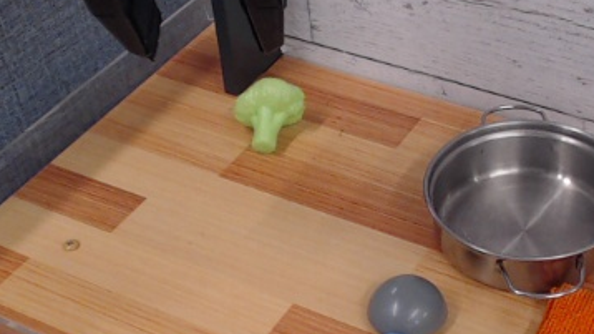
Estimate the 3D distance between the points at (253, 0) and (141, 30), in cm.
5.9
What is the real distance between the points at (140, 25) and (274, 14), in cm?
6.2
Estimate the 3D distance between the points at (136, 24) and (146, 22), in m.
0.013
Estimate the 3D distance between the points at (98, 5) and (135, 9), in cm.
2.0
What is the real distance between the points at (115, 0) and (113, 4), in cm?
0.2
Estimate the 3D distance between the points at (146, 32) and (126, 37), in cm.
1.2
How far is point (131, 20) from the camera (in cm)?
41.6
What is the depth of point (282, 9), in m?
0.408
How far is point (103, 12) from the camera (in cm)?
40.7
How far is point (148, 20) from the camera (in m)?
0.437
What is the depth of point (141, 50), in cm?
43.5
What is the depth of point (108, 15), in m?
0.410
